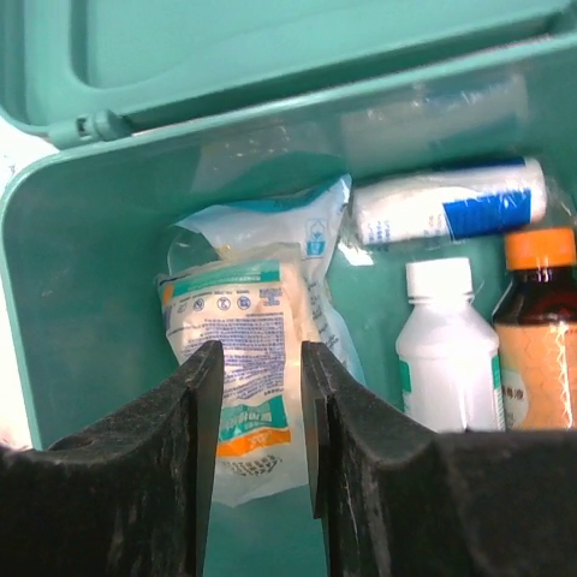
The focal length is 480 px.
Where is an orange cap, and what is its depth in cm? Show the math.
Pixel: (530, 249)
Edges: (538, 229), (542, 266)
Apparent span = sqrt((542 - 538)^2 + (266 - 229)^2) = 37 px
Real span ≈ 1.6 cm
Distance = focal length * real span / apparent span = 480 * 1.6 / 37 = 20.8 cm
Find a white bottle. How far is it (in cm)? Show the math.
Pixel: (445, 345)
Edges: (397, 349), (497, 342)
Apparent span = sqrt((497 - 397)^2 + (349 - 342)^2) = 100 px
Real span ≈ 4.3 cm
Distance = focal length * real span / apparent span = 480 * 4.3 / 100 = 20.6 cm
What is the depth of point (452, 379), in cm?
20.1
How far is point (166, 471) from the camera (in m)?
0.07
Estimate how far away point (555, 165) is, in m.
0.21
